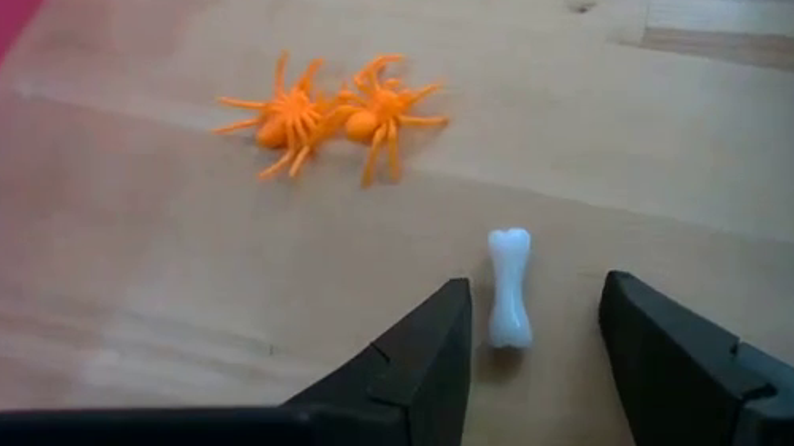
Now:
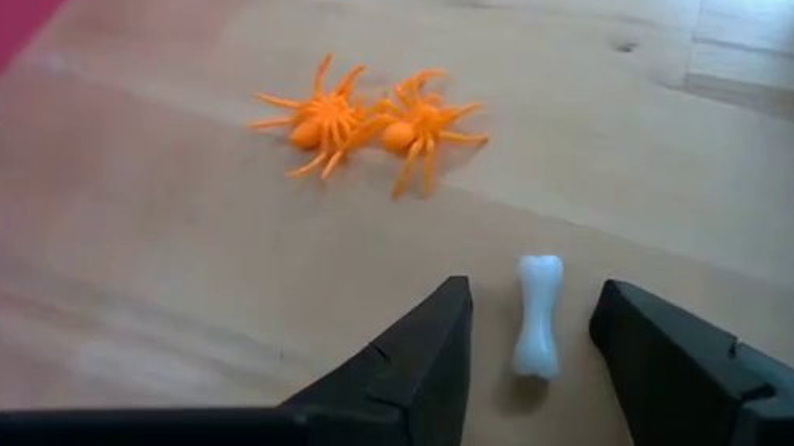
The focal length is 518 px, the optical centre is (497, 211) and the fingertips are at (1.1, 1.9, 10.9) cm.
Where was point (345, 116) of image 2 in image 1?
[307, 111]
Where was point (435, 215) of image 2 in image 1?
[407, 200]
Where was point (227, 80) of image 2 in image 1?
[190, 84]
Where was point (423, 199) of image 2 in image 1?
[392, 185]
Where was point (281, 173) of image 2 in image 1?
[253, 174]
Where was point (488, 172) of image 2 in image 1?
[455, 152]
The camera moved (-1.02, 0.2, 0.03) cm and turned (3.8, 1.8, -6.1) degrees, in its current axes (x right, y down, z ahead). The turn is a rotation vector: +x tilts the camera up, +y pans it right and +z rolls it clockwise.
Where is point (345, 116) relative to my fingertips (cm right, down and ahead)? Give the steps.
Same point in image 1: (307, 111)
Lens distortion: small
With the camera's turn undone = (307, 111) rotated by (-3.8, -1.8, 6.1) degrees = (301, 125)
Parallax in x = 301 − 345 = -44 px
Pixels from centre = 301 − 497 = -196 px
Depth = (focal length × move right − pixels from centre × move ahead) ÷ parallax = (518 × (-1.02) − (-196) × 0.03) ÷ (-44) = (-528.36 − (-5.88)) ÷ (-44) = -522.48 ÷ (-44) = 11.9 cm
Right of the camera = (x − centre x) × depth ÷ focal length = (345 − 497) × 11.9 ÷ 518 = -3.5 cm
Down from the camera = (y − centre y) × depth ÷ focal length = (116 − 211) × 11.9 ÷ 518 = -2.2 cm
From the fingertips = (right, down, depth) − fingertips = (-3.5, -2.2, 11.9) − (1.1, 1.9, 10.9) = (-4.6, -4.1, 1.0) cm
Would the fingertips close on that exact spot? no
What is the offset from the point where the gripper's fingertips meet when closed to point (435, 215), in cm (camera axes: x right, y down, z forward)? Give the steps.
Same point in image 1: (407, 200)
Lens distortion: small
With the camera's turn undone = (407, 200) rotated by (-3.8, -1.8, 6.1) degrees = (390, 224)
Parallax in x = 390 − 435 = -45 px
Pixels from centre = 390 − 497 = -107 px
Depth = (focal length × move right − pixels from centre × move ahead) ÷ parallax = (518 × (-1.02) − (-107) × 0.03) ÷ (-45) = (-528.36 − (-3.21)) ÷ (-45) = -525.15 ÷ (-45) = 11.7 cm
Right of the camera = (x − centre x) × depth ÷ focal length = (435 − 497) × 11.7 ÷ 518 = -1.4 cm
Down from the camera = (y − centre y) × depth ÷ focal length = (215 − 211) × 11.7 ÷ 518 = 0.1 cm
From the fingertips = (right, down, depth) − fingertips = (-1.4, 0.1, 11.7) − (1.1, 1.9, 10.9) = (-2.5, -1.8, 0.8) cm
Would the fingertips close on that exact spot? maybe
